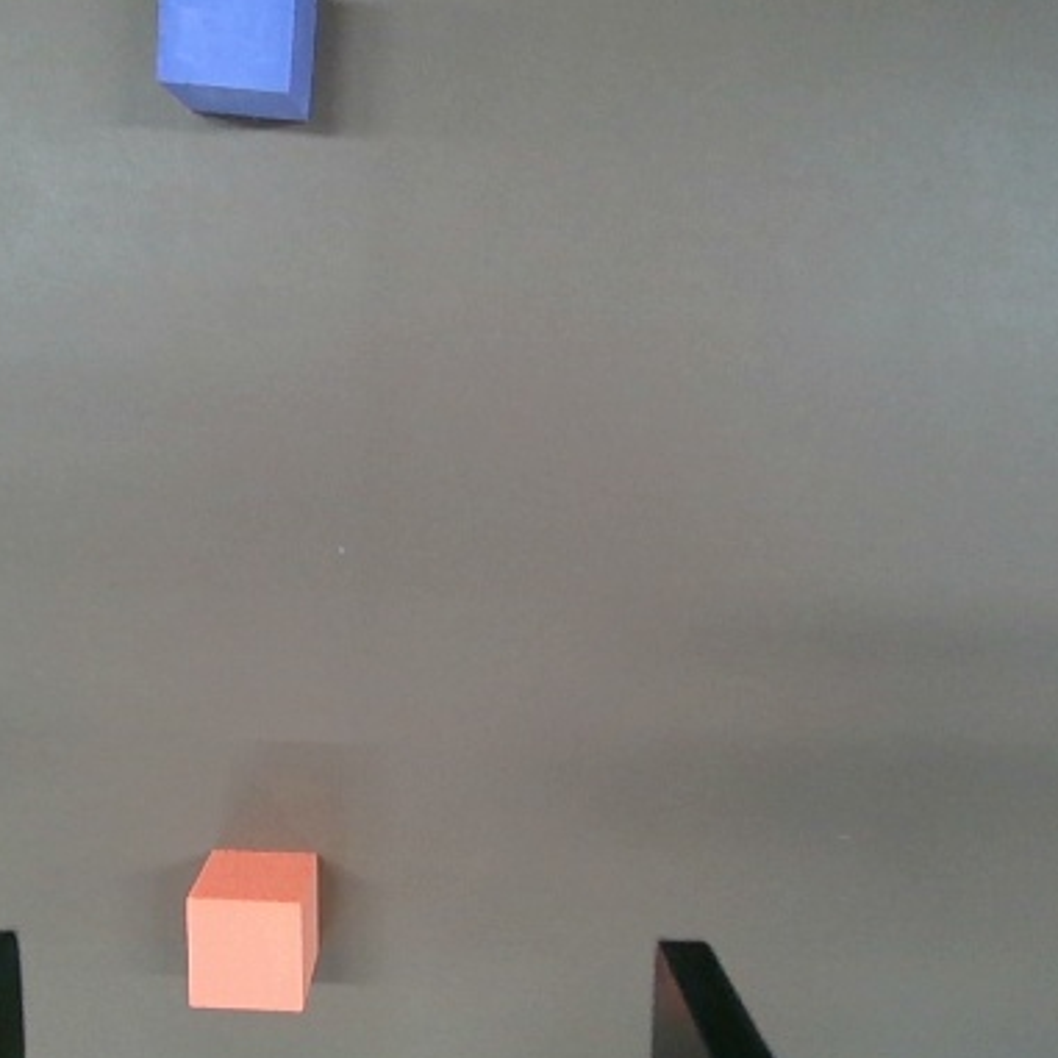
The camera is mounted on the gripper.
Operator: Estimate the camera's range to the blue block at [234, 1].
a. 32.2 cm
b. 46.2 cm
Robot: b
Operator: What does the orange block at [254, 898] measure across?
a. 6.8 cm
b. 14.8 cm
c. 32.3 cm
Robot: a
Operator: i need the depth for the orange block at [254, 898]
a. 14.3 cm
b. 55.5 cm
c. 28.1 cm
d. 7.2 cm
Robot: b
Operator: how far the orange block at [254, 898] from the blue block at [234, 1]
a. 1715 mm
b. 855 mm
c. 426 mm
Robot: c
